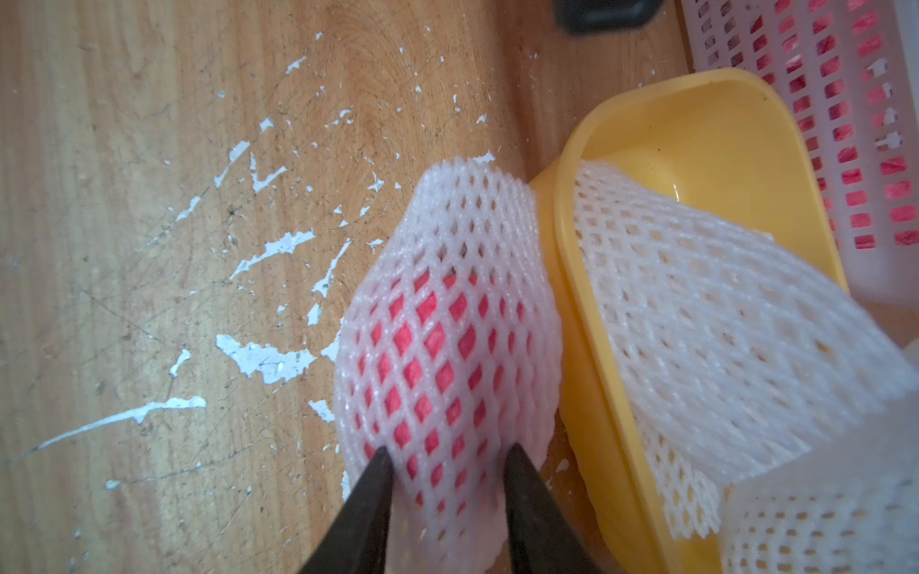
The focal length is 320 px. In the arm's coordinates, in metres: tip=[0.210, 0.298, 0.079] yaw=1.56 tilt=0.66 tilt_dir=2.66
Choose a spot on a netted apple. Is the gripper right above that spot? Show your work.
Netted apple: pixel (448, 337)
Going straight down, the gripper lands at: (451, 463)
Offset right in the image: about -0.006 m
Offset up in the image: about 0.036 m
Image right, in the arm's axes = (cos(yaw), sin(yaw)) = (cos(1.56), sin(1.56)) = (0.011, 1.000)
Image up, in the arm's axes = (-sin(yaw), cos(yaw)) = (-1.000, 0.011)
Move = offset right * image right + offset up * image up = -0.006 * (0.011, 1.000) + 0.036 * (-1.000, 0.011) = (-0.036, -0.006) m
Goal = tip + move = (0.210, 0.298) + (-0.036, -0.006) = (0.174, 0.292) m
Length of the move = sqrt((-0.036)^2 + (-0.006)^2) = 0.036 m
Lined up (within 0.02 m)? 0.036 >= 0.02, so no
